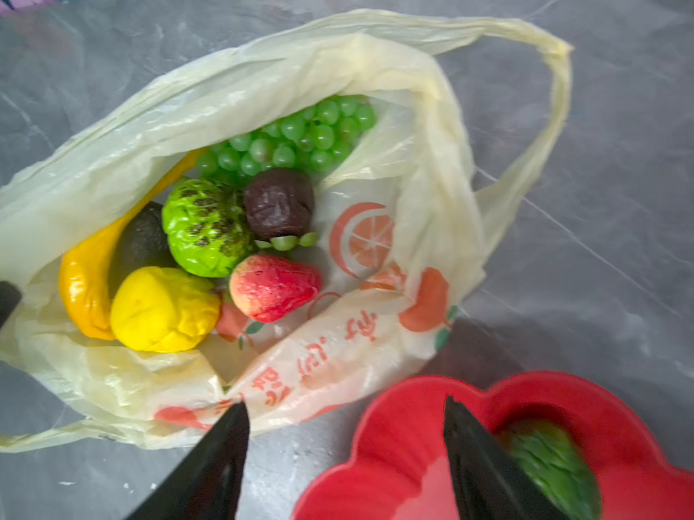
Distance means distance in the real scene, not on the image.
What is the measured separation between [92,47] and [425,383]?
1.731 ft

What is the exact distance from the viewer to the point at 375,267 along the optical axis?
0.797ft

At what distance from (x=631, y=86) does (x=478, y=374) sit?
0.803 feet

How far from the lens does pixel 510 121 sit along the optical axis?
244 millimetres

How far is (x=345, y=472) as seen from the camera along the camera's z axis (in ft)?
0.582

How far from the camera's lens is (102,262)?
0.708 feet

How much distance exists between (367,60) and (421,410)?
0.195m

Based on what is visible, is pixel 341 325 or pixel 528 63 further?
pixel 528 63

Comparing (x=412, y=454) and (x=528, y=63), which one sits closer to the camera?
(x=412, y=454)

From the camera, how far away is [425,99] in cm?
14.8

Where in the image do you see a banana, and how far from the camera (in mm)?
(85, 289), 209 mm

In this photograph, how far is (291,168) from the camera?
23.2cm

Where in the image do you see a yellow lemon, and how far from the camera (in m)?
(163, 308), 0.207 m

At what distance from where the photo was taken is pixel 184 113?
0.163m

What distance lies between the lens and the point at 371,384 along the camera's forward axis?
7.58 inches

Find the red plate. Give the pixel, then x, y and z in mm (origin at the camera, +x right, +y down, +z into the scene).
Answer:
[404,449], at (39, 120, 202)

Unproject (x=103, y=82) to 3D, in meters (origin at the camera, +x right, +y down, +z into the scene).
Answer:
(-0.298, -0.204, 0.346)

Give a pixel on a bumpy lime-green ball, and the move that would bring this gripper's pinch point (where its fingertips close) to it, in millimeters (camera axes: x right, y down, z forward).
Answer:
[204, 228], offset (-100, -69, 112)

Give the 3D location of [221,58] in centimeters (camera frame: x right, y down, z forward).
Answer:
(-6.9, -10.4, 15.6)

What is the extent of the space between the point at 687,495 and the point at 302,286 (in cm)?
23.1
